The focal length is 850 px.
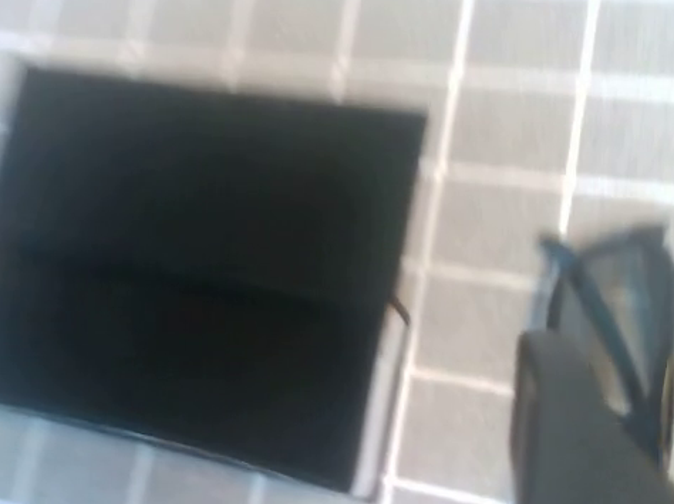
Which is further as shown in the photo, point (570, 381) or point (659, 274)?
point (659, 274)

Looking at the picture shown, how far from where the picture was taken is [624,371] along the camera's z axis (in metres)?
0.308

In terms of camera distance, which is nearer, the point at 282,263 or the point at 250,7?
the point at 282,263

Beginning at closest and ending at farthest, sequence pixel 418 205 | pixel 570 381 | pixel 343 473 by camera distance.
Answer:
pixel 570 381 < pixel 343 473 < pixel 418 205

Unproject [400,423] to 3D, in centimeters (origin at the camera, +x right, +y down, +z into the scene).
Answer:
(2.4, 6.4, 32.2)

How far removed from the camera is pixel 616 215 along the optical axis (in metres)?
0.323

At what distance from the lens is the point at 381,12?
0.367 m

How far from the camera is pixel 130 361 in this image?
0.319 m

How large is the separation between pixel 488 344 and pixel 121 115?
172 millimetres

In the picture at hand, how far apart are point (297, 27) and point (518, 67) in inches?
3.86

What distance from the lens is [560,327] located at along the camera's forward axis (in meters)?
0.317

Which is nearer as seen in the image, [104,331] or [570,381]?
[570,381]

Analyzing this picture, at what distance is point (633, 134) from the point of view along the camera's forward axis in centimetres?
32.9

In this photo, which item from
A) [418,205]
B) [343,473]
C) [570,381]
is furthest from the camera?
[418,205]

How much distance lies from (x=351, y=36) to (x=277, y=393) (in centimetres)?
16.1

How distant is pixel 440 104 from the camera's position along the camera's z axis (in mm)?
350

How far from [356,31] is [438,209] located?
89 mm

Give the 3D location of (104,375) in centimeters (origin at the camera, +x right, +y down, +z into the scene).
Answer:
(-8.7, 4.6, 32.0)

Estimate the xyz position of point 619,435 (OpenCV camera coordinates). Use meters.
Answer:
(0.028, 0.019, 0.088)

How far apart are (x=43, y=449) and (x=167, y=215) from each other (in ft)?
0.370

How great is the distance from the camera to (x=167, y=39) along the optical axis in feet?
1.279

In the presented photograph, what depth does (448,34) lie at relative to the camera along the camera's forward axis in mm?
357

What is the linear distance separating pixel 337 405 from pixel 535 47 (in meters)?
0.166
